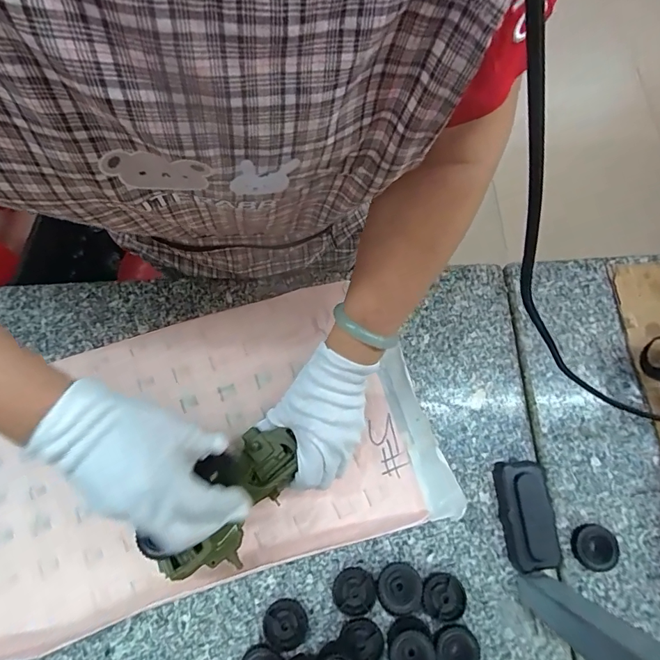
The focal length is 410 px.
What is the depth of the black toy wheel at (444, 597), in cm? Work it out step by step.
Edge pixels: (444, 572), (444, 622)
Actual size ≈ 5.2 cm
Size in pixels = 622 - 572 = 50 px
Distance = focal length × actual size / size in pixels = 410 × 5.2 / 50 = 42.6 cm
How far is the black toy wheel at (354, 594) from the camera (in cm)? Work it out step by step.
Edge pixels: (354, 566), (354, 617)
Actual size ≈ 5.2 cm
Size in pixels = 617 - 566 = 51 px
Distance = focal length × actual size / size in pixels = 410 × 5.2 / 51 = 41.8 cm
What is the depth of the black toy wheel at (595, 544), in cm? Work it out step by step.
Edge pixels: (571, 547), (619, 547)
Actual size ≈ 5.0 cm
Size in pixels = 619 - 571 = 48 px
Distance = focal length × actual size / size in pixels = 410 × 5.0 / 48 = 42.7 cm
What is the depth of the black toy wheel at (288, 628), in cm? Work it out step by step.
Edge pixels: (285, 598), (285, 651)
Actual size ≈ 5.5 cm
Size in pixels = 651 - 598 = 53 px
Distance = focal length × actual size / size in pixels = 410 × 5.5 / 53 = 42.5 cm
